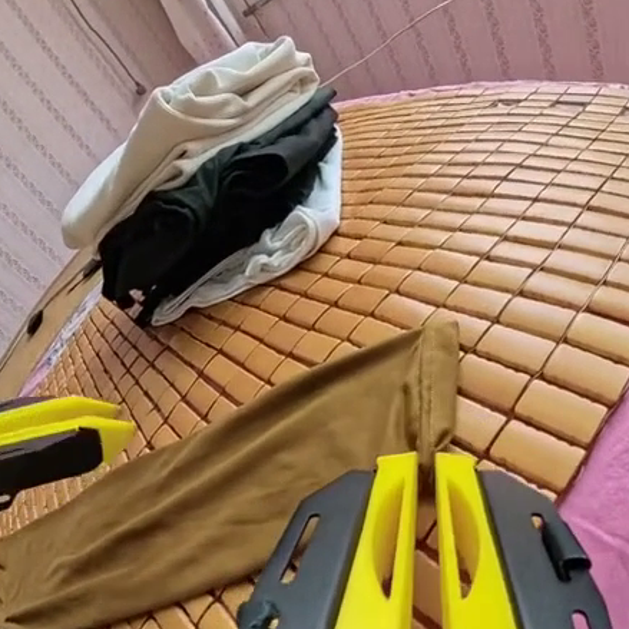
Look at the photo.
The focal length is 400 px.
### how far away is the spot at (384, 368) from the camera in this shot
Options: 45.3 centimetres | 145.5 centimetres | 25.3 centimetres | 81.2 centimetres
25.3 centimetres

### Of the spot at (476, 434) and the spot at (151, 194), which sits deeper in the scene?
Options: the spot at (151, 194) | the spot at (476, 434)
the spot at (151, 194)

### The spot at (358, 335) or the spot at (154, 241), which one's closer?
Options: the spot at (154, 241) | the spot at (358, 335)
the spot at (358, 335)

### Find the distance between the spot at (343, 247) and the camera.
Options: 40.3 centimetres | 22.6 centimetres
40.3 centimetres

